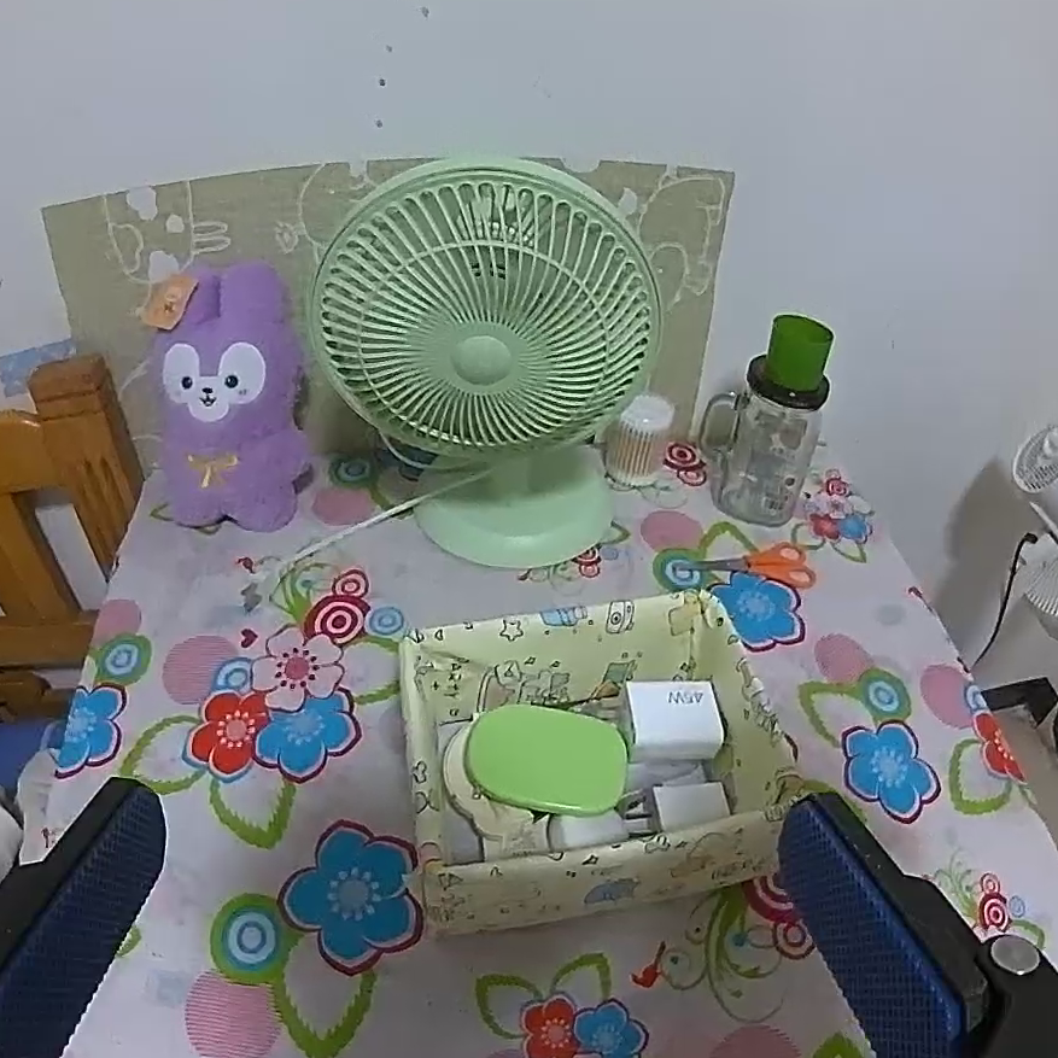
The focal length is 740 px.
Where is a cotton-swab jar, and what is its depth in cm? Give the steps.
Location: (638, 440)
Edges: (617, 484), (656, 395)
Span in pixels = sqrt((656 - 617)^2 + (484 - 395)^2) = 97 px
Real span ≈ 9.1 cm
Distance from the camera = focal length * real span / span in pixels = 740 * 9.1 / 97 = 69.4 cm
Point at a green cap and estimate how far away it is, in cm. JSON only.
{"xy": [800, 351], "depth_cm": 52.4}
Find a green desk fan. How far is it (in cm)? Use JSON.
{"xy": [487, 354], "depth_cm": 41.9}
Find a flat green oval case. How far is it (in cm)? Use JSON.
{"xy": [548, 760], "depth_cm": 40.9}
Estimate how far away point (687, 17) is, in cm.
44.9
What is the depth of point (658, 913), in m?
0.394
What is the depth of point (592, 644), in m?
0.445
